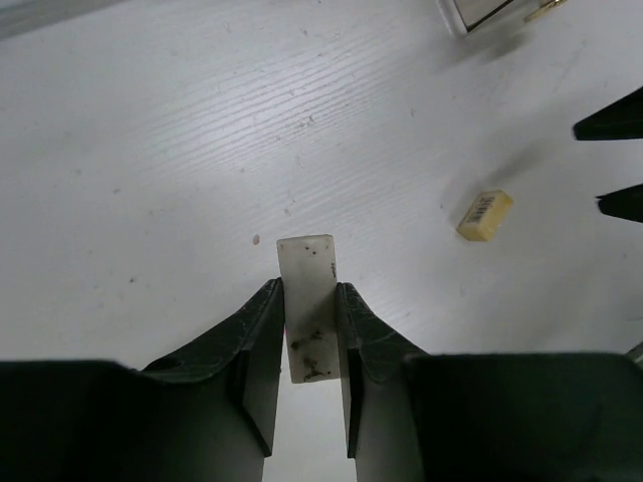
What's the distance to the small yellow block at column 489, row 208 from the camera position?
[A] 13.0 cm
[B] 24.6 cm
B

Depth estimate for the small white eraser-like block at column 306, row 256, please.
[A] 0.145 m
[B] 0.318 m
A

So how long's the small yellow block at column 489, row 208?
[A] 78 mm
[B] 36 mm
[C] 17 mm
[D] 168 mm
B

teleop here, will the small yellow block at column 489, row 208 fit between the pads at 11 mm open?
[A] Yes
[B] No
B

